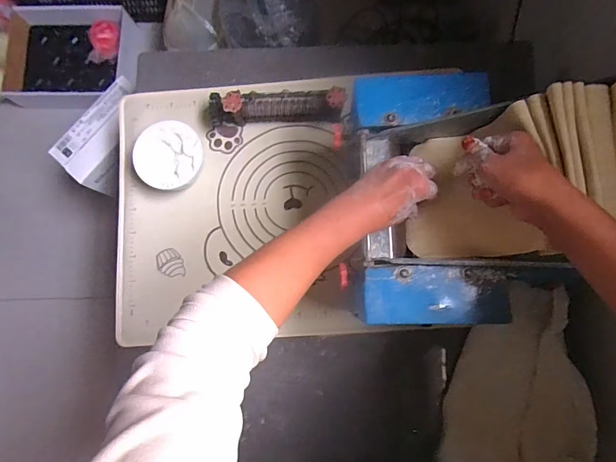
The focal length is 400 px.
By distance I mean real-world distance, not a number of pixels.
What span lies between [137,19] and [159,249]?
99.0 cm

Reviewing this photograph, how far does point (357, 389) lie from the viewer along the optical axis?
73.1cm

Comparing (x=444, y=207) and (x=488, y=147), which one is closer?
(x=488, y=147)

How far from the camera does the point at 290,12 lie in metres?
0.983

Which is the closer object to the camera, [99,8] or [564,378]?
[564,378]

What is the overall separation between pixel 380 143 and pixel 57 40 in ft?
4.547

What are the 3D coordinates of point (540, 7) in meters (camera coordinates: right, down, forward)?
(0.420, -0.404, 0.712)

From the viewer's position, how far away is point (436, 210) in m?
0.508

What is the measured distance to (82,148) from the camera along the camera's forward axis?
0.962 meters

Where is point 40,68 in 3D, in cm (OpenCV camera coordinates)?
(-91.8, -55.9, 137.1)

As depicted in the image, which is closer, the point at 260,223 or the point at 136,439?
the point at 136,439

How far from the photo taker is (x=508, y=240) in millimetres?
467

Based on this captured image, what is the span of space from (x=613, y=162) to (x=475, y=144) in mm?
129

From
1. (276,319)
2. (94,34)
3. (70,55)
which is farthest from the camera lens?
(70,55)

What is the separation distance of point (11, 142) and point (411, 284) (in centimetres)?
156.3

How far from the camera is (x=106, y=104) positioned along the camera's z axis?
0.965m

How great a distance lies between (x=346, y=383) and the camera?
73.3 cm

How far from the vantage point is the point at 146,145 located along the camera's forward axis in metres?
0.713

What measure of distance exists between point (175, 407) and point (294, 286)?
0.149 metres

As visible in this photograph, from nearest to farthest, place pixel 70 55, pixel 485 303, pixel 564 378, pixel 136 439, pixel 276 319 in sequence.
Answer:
pixel 136 439 → pixel 276 319 → pixel 485 303 → pixel 564 378 → pixel 70 55

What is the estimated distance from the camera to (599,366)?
0.631 metres

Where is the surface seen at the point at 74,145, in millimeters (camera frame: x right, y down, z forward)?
(-564, -206, 963)

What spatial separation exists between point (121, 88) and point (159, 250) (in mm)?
468
